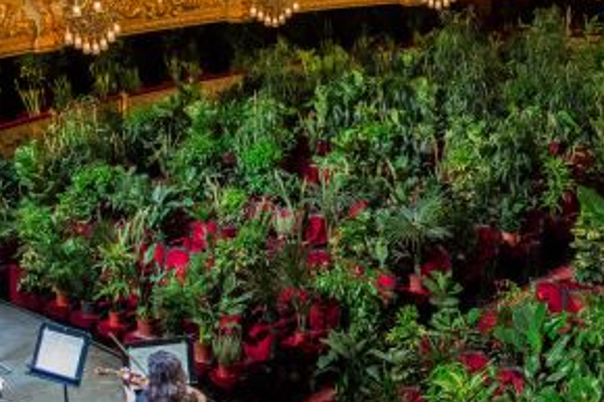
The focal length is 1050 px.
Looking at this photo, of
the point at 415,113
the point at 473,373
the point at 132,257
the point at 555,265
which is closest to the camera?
the point at 473,373

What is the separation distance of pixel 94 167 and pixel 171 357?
19.6ft

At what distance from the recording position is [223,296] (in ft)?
32.2

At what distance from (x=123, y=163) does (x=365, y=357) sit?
6.55 m

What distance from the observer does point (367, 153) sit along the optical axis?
13669 mm

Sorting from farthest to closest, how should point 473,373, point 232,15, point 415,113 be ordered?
point 232,15 > point 415,113 > point 473,373

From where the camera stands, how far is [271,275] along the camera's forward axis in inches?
400

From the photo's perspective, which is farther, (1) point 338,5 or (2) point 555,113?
(1) point 338,5

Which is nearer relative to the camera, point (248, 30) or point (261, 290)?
point (261, 290)

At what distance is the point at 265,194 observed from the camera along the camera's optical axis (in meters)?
12.8

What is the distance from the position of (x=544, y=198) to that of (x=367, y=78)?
4.97 meters

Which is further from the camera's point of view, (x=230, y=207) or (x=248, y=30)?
(x=248, y=30)

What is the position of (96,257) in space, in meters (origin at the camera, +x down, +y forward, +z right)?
(0.57, 11.00, -2.07)

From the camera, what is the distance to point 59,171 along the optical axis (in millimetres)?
13314

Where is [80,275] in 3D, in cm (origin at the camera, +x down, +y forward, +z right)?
(74, 1072, -218)

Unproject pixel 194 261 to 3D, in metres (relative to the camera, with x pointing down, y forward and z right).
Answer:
(0.57, 10.19, -1.01)

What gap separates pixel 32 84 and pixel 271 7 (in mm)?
4279

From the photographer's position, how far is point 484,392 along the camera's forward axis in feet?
24.8

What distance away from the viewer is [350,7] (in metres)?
20.4

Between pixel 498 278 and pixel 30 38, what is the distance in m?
7.67

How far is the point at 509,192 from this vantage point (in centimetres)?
1263

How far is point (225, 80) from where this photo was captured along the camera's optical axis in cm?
1973

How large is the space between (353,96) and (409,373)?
24.7 ft
